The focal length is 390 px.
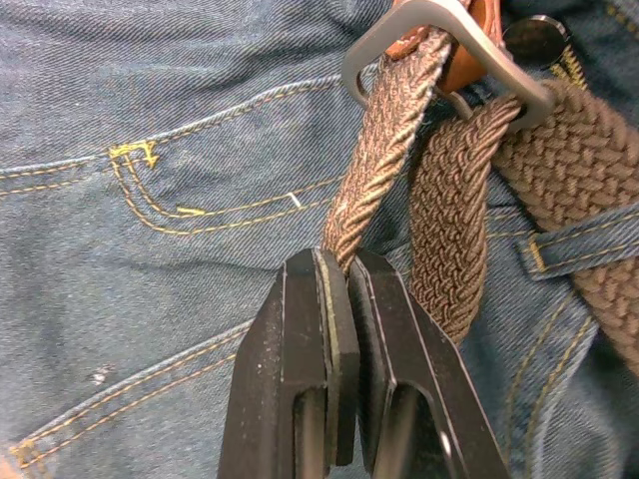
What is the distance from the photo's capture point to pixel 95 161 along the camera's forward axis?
0.137 m

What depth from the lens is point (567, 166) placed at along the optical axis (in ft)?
0.297

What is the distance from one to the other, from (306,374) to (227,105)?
106 mm

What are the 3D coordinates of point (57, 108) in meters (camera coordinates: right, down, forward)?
(-0.095, -0.047, 0.142)

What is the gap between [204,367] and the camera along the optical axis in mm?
133

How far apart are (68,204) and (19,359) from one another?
0.200ft

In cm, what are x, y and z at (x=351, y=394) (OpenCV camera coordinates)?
(0.6, 2.6, 6.4)

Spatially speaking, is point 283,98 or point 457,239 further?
point 283,98

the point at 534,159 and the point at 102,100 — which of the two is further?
the point at 102,100

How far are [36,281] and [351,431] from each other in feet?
0.429

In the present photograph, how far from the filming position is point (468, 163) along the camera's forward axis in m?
0.089

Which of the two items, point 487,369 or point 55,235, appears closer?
point 487,369

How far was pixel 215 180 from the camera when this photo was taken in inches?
5.12

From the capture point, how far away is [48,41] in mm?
145

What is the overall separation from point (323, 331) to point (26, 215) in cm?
12.7

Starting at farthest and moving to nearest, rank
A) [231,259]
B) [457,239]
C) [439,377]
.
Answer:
[231,259], [457,239], [439,377]

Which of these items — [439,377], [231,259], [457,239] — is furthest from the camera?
[231,259]

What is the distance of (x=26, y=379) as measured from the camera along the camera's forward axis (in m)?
0.142

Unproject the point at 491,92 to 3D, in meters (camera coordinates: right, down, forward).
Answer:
(0.044, -0.036, 0.097)

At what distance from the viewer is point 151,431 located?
135mm

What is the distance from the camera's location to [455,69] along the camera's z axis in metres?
0.084

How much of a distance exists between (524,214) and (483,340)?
0.036 m

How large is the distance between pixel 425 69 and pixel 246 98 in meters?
0.075
